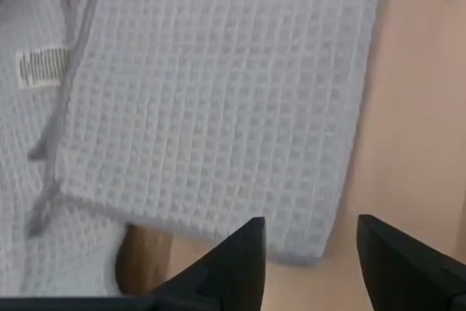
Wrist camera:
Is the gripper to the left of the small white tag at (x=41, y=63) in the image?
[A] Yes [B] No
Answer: [B] No
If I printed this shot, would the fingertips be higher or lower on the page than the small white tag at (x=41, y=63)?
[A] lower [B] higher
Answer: [A] lower
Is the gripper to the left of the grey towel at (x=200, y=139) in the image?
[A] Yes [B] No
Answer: [B] No
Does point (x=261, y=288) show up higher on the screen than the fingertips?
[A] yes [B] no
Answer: [B] no
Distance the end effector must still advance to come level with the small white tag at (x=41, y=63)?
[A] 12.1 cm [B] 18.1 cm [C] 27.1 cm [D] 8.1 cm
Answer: [A] 12.1 cm
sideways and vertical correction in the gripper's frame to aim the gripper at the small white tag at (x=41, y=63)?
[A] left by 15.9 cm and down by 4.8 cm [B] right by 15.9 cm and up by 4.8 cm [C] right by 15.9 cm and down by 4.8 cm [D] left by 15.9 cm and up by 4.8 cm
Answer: [D] left by 15.9 cm and up by 4.8 cm
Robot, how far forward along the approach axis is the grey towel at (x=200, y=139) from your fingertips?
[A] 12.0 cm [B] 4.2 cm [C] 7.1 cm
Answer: [C] 7.1 cm
